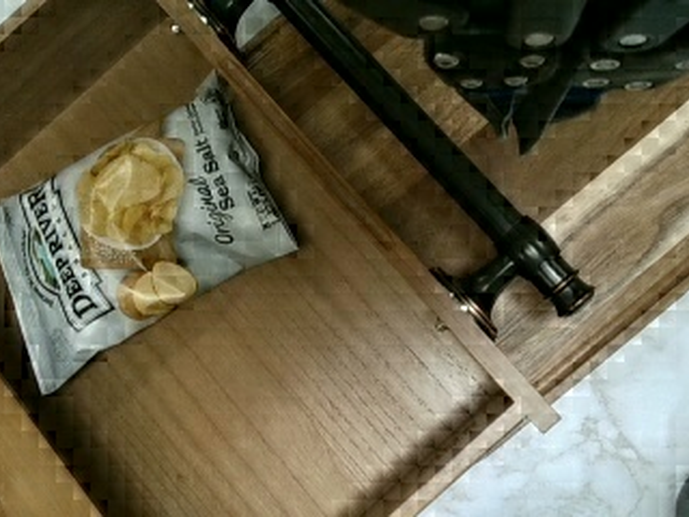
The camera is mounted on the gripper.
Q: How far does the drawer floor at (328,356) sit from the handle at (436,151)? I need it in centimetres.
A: roughly 14.5 centimeters
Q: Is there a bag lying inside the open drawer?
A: Yes, a bag is lying inside the drawer.
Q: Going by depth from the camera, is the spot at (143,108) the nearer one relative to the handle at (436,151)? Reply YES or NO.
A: NO
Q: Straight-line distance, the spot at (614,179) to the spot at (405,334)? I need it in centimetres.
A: roughly 16.7 centimeters
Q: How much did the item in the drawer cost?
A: I can't tell what it cost from the photo.
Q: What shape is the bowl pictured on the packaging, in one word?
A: Round
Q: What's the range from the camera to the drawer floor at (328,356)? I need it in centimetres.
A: roughly 41.9 centimeters
